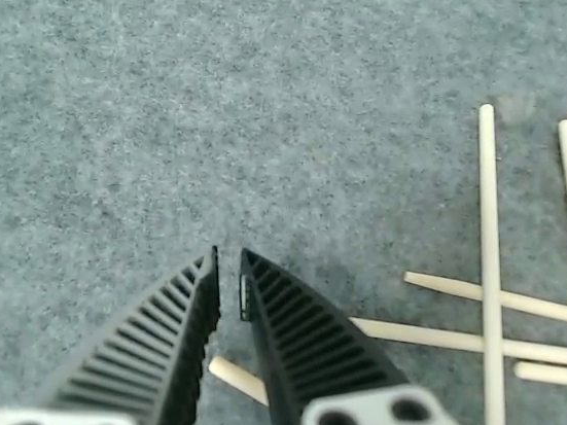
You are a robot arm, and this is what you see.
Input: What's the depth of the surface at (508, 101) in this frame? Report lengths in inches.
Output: Roughly 8.0 in.
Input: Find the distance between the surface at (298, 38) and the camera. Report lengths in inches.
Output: 8.0 in or so.
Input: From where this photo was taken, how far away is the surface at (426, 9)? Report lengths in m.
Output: It's about 0.217 m away.
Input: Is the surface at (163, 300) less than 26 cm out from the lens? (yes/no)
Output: yes
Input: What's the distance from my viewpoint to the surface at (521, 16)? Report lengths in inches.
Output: I'd say 8.7 in.
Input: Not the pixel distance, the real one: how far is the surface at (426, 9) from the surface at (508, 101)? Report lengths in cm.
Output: I'd say 5.7 cm.
